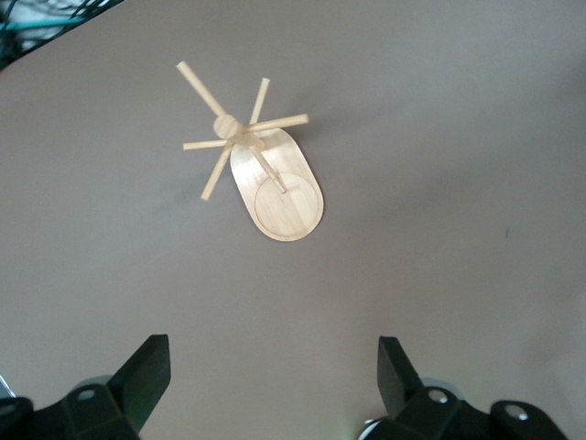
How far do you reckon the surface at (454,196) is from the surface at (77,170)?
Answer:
71.5 cm
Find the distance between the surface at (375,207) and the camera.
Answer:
67.1 cm
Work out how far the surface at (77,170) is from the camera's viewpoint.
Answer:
66.7 cm
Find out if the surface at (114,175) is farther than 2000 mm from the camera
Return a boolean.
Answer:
false
